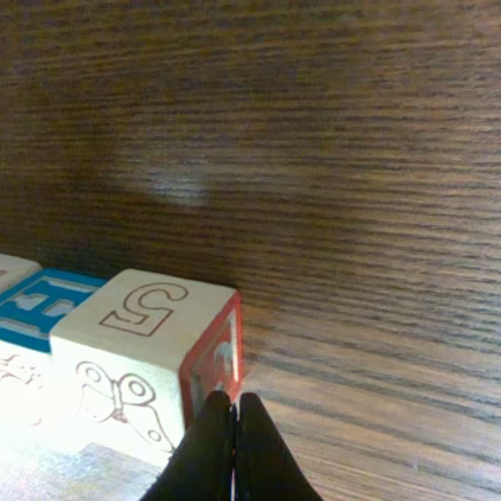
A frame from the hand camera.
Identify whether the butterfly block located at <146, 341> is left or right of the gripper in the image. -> left
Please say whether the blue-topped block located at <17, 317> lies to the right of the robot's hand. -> no
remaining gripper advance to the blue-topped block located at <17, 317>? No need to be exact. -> approx. 0.02m
